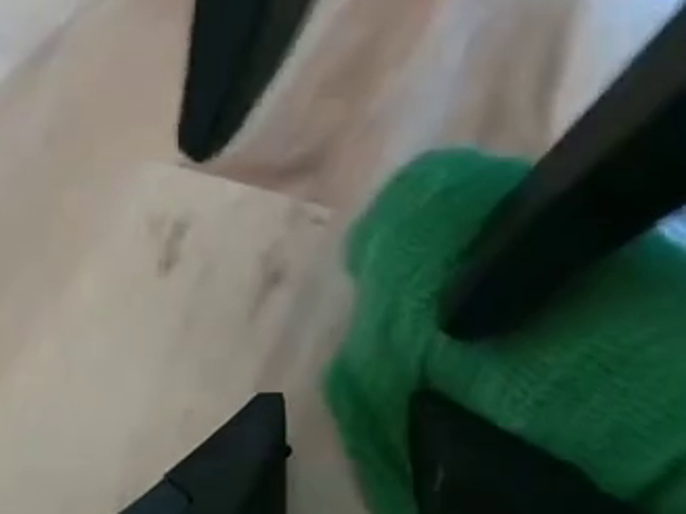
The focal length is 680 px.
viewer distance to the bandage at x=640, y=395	8.8cm
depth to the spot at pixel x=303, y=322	12.7cm
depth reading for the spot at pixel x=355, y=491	10.7cm
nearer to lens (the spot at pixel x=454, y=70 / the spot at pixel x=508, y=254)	the spot at pixel x=508, y=254
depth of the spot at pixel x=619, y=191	8.7cm
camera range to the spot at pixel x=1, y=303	12.7cm
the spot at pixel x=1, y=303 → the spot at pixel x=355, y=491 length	7.8cm
